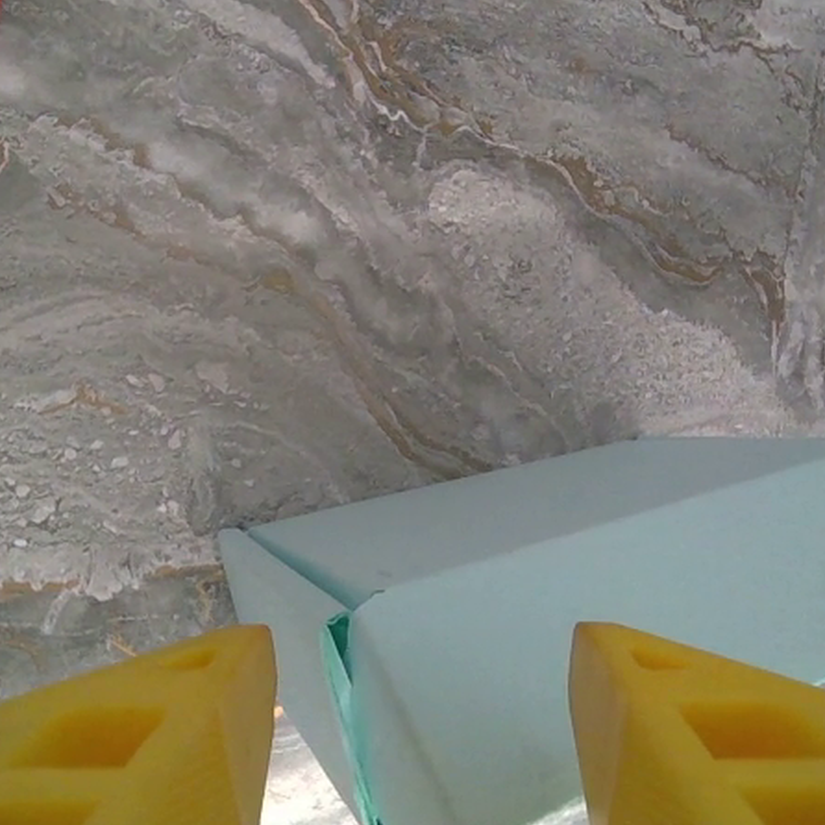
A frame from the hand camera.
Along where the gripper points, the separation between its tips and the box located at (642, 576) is 4 cm.
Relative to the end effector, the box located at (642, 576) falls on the right.
